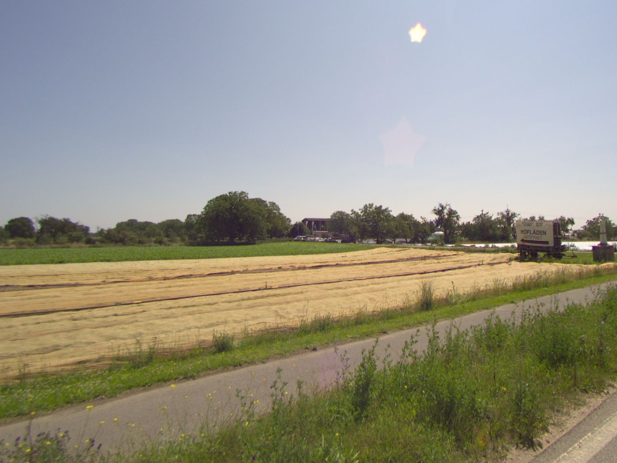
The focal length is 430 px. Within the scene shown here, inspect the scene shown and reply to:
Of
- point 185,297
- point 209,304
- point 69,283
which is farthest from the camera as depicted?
point 69,283

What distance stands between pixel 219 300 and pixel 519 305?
10.5 metres

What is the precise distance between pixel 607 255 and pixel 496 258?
8.36 metres

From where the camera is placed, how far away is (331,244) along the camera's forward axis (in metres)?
78.4

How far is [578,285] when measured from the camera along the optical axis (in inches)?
572

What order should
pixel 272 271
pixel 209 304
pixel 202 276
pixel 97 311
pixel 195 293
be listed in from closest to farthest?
pixel 97 311 < pixel 209 304 < pixel 195 293 < pixel 202 276 < pixel 272 271

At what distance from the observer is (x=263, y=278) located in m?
25.4

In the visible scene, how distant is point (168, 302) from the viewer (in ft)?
53.1

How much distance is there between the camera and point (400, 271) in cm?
2675

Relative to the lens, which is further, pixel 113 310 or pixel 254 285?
pixel 254 285

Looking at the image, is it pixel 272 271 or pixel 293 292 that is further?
pixel 272 271

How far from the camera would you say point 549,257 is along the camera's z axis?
1206 inches

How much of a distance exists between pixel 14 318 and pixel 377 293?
1198 centimetres

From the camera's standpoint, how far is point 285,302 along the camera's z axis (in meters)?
15.9

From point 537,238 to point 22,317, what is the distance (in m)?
33.2

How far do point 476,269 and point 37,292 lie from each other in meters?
23.7

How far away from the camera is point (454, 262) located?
3317cm

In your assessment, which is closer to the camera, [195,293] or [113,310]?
[113,310]

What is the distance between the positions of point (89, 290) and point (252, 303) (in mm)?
10647

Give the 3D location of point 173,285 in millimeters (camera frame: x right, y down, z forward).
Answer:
(-6723, 2616, 22252)

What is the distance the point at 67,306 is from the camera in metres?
16.0

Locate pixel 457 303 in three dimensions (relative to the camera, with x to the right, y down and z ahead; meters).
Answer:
(4.32, 1.99, 12.31)

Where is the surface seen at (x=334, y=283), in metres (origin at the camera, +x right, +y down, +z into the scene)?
(1.31, 2.45, 21.16)
